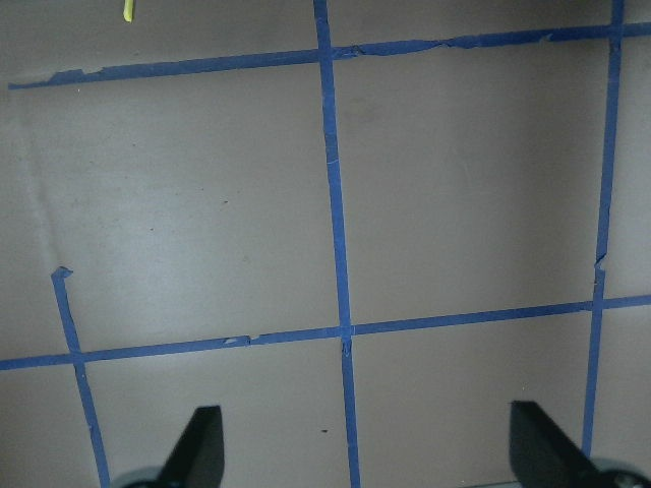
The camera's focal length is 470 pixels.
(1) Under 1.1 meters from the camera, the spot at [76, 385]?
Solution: yes
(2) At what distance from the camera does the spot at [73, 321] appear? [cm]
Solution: about 42.3 centimeters
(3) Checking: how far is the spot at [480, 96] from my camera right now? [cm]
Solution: about 39.2 centimeters
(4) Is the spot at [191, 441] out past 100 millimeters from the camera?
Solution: yes
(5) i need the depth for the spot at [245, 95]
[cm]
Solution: about 38.1 centimeters
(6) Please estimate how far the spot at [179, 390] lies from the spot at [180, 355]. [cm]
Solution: about 3.8 centimeters
